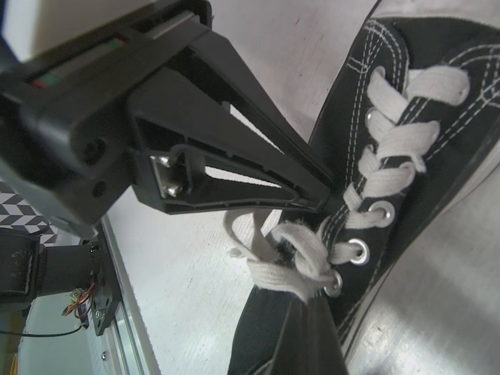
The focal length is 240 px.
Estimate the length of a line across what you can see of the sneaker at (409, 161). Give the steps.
True size ≈ 7.6 cm
Opposite edges: (321, 110), (465, 194)
Apparent size = √((465 - 321)² + (194 - 110)²) = 167 px
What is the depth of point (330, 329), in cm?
7.2
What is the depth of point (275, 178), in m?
0.105
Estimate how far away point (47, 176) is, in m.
0.076
